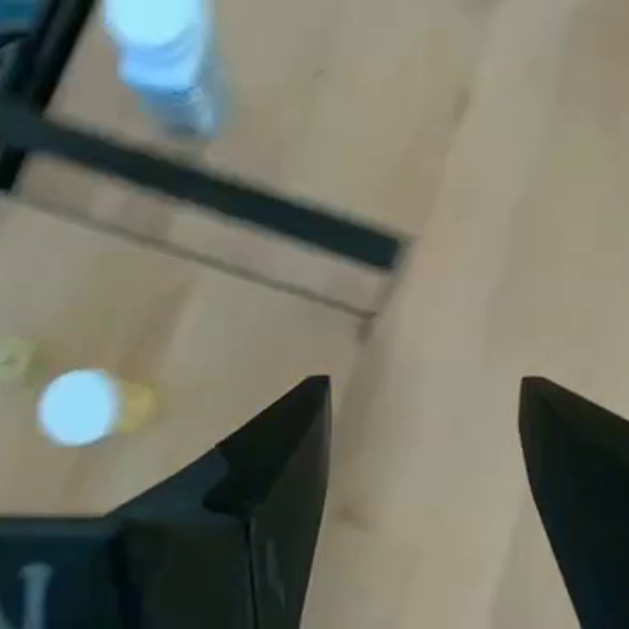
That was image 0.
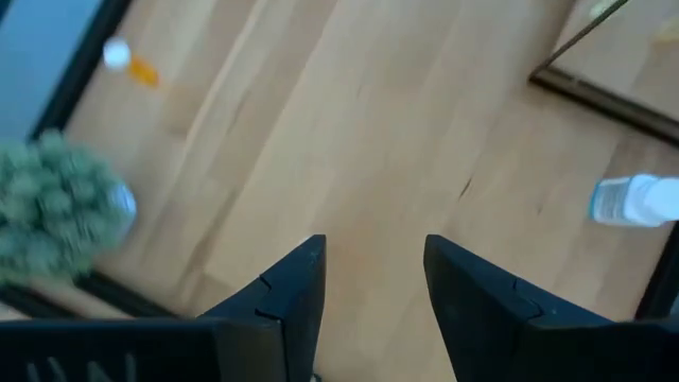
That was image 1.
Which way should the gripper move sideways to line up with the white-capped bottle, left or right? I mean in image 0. left
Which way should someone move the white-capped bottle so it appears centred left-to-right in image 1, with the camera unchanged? left
